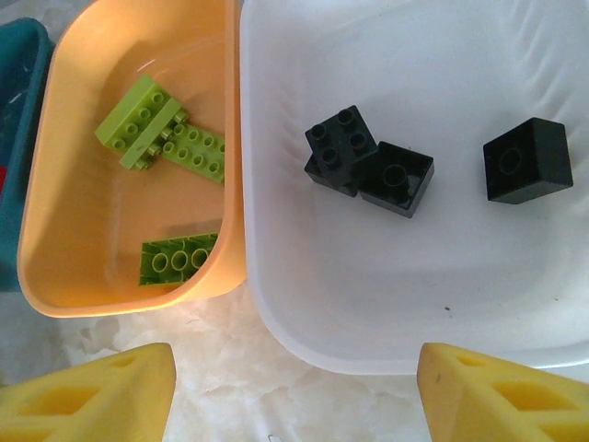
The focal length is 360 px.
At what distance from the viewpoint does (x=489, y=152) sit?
7.50 inches

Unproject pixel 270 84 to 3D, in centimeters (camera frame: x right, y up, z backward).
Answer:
(-1.5, 8.8, -22.7)

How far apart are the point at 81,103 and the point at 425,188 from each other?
0.275 m

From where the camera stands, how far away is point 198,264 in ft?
0.763

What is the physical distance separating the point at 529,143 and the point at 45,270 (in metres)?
0.294

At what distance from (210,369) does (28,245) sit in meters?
0.146

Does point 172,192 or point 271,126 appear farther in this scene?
point 172,192

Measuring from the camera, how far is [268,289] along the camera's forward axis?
16.9 centimetres

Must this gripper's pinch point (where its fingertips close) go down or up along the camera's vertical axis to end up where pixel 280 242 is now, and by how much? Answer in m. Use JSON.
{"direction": "up", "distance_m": 0.026}

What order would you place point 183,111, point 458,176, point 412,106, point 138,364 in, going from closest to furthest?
point 138,364 → point 458,176 → point 412,106 → point 183,111

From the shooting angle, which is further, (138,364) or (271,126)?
(271,126)

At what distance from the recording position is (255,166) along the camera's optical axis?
0.189m

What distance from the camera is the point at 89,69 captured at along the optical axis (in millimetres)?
302

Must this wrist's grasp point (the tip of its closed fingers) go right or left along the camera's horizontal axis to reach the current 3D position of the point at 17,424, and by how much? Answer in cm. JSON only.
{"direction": "left", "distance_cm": 4.5}

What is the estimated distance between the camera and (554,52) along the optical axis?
17.5 centimetres

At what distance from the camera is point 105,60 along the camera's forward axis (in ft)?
1.016

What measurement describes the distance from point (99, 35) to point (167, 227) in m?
0.172

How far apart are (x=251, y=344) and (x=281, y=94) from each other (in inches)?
6.54

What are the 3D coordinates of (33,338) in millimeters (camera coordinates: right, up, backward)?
(-220, -96, -302)

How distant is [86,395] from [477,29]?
26.9cm

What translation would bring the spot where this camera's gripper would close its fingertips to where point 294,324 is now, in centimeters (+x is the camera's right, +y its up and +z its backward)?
(0.0, -1.0, -7.2)

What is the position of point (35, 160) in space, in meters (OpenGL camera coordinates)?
(-0.183, 0.045, -0.253)

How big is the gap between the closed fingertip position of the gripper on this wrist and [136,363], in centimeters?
3.9

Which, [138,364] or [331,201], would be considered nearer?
[138,364]

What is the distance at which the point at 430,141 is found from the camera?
8.61 inches

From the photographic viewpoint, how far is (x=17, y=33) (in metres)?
0.325

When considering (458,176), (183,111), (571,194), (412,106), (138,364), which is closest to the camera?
(138,364)
